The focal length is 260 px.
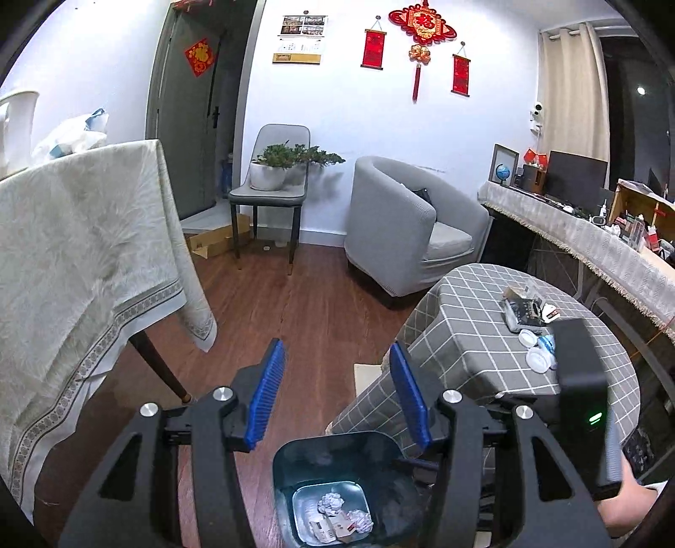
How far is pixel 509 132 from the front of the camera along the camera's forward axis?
1.385m

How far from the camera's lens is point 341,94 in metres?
1.350

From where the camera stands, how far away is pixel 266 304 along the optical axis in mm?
1156

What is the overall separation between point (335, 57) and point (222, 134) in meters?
1.564

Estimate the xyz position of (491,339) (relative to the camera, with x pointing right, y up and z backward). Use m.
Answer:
(0.208, -0.080, -0.294)

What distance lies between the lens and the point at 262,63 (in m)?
1.219

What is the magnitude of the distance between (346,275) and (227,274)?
67.4 centimetres

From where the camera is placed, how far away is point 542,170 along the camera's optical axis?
134.7 cm

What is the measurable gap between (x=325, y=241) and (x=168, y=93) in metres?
1.867

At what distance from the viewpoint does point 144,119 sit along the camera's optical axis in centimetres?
130.2

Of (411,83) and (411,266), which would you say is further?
(411,83)

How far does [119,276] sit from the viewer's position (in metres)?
0.271

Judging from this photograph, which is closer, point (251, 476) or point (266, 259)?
point (251, 476)

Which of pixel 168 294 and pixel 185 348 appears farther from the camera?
pixel 185 348

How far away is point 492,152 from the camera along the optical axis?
148.1cm

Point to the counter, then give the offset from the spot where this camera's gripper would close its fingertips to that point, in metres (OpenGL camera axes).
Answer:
(464,321), offset (0.180, -0.024, -0.196)

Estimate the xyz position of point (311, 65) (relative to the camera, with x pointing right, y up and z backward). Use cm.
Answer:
(-15.7, 137.8, -124.2)

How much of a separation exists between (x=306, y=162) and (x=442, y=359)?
1.352m
